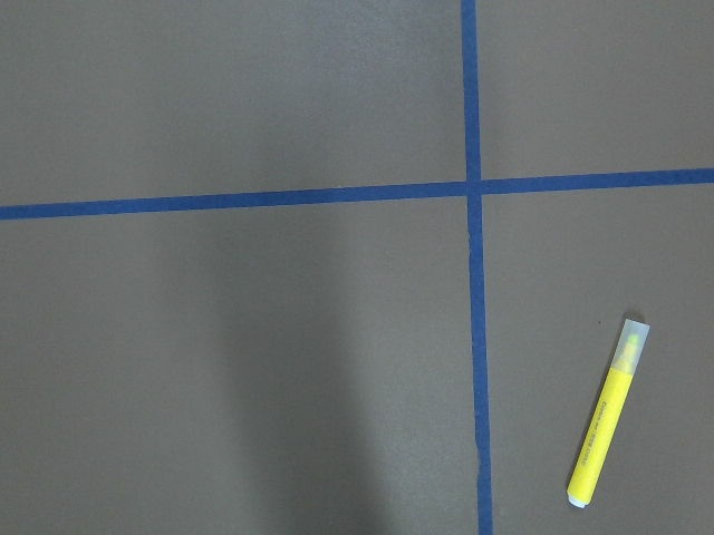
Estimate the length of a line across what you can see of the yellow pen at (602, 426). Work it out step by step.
Actual size ≈ 13.2 cm
Endpoints: (575, 505), (638, 322)
Size in pixels = √((638 - 575)² + (505 - 322)²) = 194 px
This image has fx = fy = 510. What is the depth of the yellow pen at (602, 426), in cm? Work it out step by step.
Distance = focal length × actual size / size in pixels = 510 × 13.2 / 194 = 34.7 cm
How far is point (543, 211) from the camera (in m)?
0.355
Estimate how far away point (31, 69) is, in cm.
37.4
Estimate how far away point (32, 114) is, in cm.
37.6
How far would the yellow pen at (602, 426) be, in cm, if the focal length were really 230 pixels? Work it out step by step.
Distance = focal length × actual size / size in pixels = 230 × 13.2 / 194 = 15.6 cm
